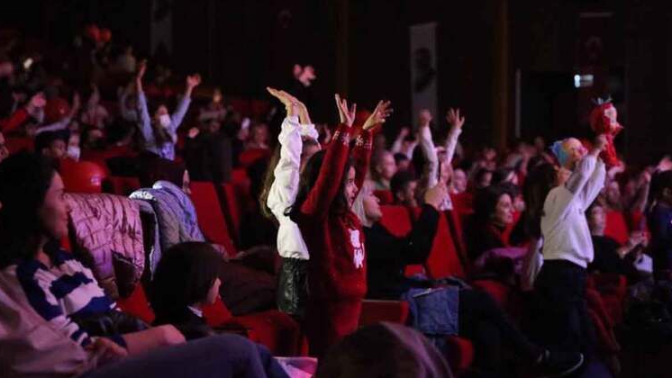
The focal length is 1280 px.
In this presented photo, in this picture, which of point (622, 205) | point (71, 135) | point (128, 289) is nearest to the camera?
point (128, 289)

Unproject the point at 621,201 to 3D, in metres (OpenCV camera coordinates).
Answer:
(2.00, 0.09, 8.97)

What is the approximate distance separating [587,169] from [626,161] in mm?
8067

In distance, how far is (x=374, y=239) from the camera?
15.9 ft

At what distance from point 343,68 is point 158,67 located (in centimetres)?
215

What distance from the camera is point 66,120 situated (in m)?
8.49

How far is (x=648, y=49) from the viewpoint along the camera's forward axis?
13699mm

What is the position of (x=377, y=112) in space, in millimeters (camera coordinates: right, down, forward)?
(146, -269, 4458)

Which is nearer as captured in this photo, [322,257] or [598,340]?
[322,257]

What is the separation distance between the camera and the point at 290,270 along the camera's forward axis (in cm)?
437

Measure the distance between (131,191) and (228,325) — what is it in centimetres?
183

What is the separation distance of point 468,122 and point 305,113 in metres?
9.53

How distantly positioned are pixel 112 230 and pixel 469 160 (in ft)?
23.4

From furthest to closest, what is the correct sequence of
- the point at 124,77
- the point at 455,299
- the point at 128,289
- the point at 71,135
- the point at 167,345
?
the point at 124,77 → the point at 71,135 → the point at 455,299 → the point at 128,289 → the point at 167,345

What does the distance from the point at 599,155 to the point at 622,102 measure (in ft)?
28.2

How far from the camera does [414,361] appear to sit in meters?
1.77

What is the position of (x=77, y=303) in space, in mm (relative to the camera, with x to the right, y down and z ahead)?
(-582, 259, 2876)

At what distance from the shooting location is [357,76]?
1495cm

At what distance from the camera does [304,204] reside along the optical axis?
4.06 metres

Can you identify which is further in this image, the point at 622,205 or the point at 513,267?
the point at 622,205

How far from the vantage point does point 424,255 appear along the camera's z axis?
4471 mm

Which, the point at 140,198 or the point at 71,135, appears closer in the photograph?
the point at 140,198

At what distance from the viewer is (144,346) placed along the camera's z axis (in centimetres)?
282
